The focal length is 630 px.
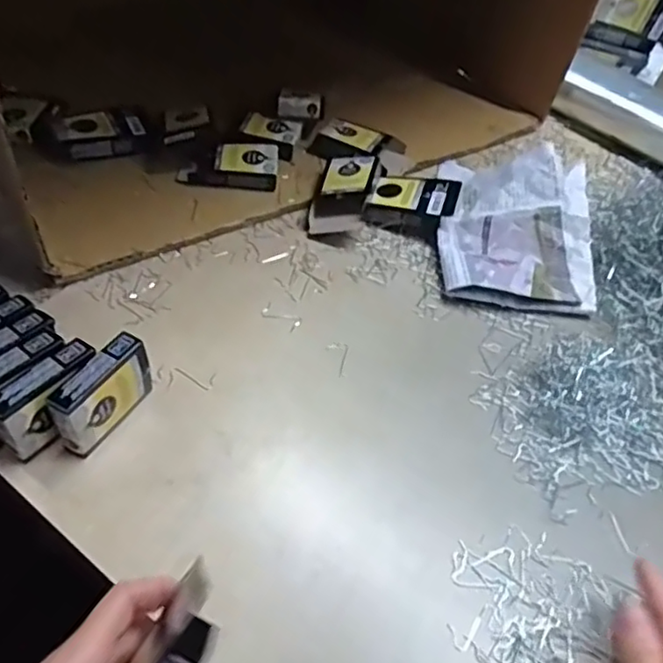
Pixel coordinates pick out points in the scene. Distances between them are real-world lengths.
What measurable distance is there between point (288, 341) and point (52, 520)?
0.219m

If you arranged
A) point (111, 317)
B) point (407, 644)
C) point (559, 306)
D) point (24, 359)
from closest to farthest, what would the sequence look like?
point (407, 644) < point (24, 359) < point (111, 317) < point (559, 306)

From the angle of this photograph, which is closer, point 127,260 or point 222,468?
point 222,468

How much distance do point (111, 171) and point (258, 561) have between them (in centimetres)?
42.5

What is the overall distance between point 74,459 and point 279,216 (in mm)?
307

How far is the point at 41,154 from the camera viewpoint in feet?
2.045

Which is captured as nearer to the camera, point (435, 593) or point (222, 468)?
point (435, 593)

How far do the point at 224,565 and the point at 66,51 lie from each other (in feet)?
1.848

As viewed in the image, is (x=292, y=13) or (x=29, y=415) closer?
(x=29, y=415)

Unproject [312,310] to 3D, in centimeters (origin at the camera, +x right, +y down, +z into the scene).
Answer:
(-1.6, -1.8, 54.8)

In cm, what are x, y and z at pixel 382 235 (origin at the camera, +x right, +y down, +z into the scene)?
(5.1, -9.5, 62.2)

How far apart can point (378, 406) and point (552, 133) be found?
48.9cm

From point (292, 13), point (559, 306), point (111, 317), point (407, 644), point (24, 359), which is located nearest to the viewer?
point (407, 644)

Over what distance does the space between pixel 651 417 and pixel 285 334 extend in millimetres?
303

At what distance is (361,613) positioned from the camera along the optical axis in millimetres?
384

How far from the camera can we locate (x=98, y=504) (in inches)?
16.14

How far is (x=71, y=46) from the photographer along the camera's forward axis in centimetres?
66.7

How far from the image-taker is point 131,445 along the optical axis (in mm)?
447

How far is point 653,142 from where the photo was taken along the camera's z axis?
75.0 centimetres

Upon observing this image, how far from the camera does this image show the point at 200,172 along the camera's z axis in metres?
0.636

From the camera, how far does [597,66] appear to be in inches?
32.14

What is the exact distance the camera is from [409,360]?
526 millimetres

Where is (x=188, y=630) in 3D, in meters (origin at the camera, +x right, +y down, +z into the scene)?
(-0.066, 0.137, 0.288)
